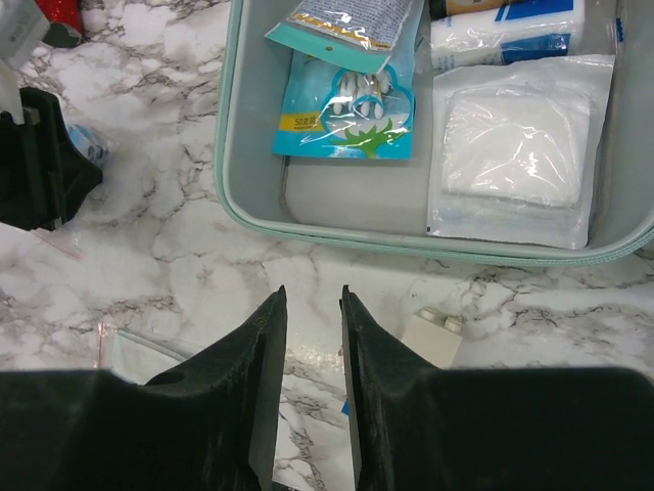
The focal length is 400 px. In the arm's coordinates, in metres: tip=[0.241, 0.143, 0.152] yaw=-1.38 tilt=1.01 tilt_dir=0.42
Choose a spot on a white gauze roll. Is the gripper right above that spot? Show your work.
White gauze roll: at (534, 30)
Going straight down, the gripper lands at: (388, 295)
Error right in the image ≈ 0.096 m
Error up in the image ≈ 0.149 m
Image right, in the arm's axes = (cos(yaw), sin(yaw)) = (cos(-1.38), sin(-1.38)) = (0.190, -0.982)
Image up, in the arm's axes = (-sin(yaw), cos(yaw)) = (0.982, 0.190)
Move = error right · image right + error up · image up = 0.096 · (0.190, -0.982) + 0.149 · (0.982, 0.190) = (0.165, -0.066) m
Target = tip + move = (0.241, 0.143) + (0.165, -0.066) = (0.406, 0.077) m
Distance to move = √(0.165² + (-0.066)²) = 0.178 m
Lined up (within 0.02 m)? 0.178 ≥ 0.02, so no
